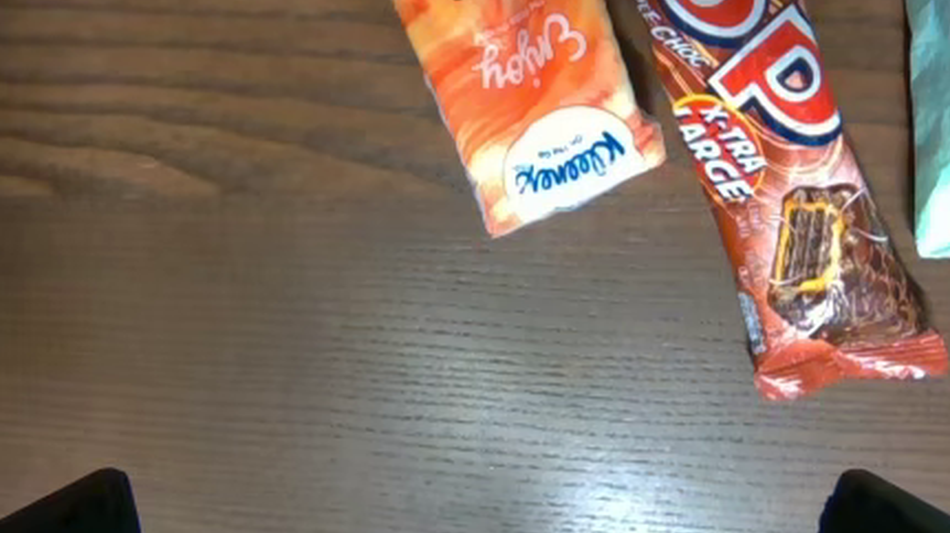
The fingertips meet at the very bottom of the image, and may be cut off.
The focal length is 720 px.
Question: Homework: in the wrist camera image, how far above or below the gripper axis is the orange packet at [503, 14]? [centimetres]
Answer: up: 4.7

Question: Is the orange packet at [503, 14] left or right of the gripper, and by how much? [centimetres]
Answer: right: 0.7

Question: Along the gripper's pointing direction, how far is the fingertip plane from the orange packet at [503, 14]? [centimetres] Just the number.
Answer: 12.1

